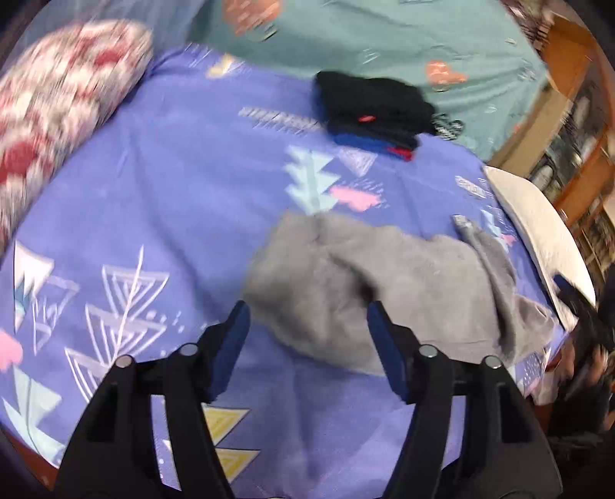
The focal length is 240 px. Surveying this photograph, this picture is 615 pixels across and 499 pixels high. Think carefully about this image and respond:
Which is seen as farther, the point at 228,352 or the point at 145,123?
the point at 145,123

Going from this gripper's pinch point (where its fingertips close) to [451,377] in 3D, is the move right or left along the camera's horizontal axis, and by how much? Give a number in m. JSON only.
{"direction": "right", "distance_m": 0.046}

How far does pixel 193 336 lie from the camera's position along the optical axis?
17.4cm

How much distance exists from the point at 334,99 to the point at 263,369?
16.77 inches

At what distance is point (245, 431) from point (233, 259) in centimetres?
16.5

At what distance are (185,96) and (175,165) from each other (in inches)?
8.04

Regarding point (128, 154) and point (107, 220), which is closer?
point (107, 220)

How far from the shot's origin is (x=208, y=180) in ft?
0.936

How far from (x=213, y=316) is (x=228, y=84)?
1.534ft

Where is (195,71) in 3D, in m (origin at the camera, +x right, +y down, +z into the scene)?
(-0.257, -0.396, 0.390)

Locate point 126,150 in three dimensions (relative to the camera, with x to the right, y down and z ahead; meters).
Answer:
(-0.274, -0.142, 0.259)

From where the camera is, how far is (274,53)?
18.14 inches

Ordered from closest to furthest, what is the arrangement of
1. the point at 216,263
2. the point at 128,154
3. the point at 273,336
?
the point at 273,336 → the point at 216,263 → the point at 128,154

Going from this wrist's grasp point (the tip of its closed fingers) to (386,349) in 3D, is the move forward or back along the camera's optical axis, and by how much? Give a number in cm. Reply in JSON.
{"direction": "back", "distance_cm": 4.5}

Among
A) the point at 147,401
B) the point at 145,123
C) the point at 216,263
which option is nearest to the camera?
the point at 147,401

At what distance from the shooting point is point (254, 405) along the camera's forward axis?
151mm

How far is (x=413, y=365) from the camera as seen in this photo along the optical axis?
69mm

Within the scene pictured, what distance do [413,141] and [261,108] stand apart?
13.08 inches

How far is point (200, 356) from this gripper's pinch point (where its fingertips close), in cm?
7.1

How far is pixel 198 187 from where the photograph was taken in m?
0.274

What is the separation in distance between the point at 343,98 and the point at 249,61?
327 millimetres

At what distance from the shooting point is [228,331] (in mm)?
86

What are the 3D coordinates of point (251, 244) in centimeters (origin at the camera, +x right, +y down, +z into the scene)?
(-6.1, 0.0, 25.4)

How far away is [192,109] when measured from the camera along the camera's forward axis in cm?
34.2

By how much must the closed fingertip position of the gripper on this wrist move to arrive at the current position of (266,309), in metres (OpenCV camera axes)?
(-0.031, 0.017, 0.048)

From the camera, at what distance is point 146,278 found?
19.0 centimetres

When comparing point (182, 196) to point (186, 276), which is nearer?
point (186, 276)
